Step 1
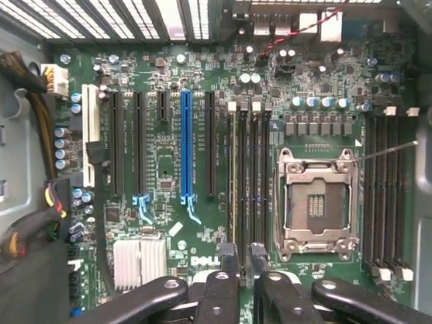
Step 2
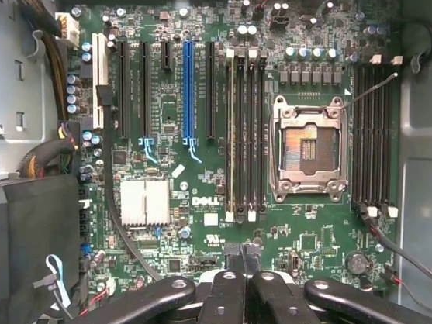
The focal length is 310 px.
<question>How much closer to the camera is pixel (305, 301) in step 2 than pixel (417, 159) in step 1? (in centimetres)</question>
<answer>18.3 centimeters</answer>
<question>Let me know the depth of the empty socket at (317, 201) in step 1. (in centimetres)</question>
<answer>Approx. 27.3 centimeters</answer>
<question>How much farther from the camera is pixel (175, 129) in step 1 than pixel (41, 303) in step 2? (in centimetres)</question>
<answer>5.4 centimeters</answer>
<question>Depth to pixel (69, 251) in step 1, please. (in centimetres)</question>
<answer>Approx. 26.9 centimeters</answer>
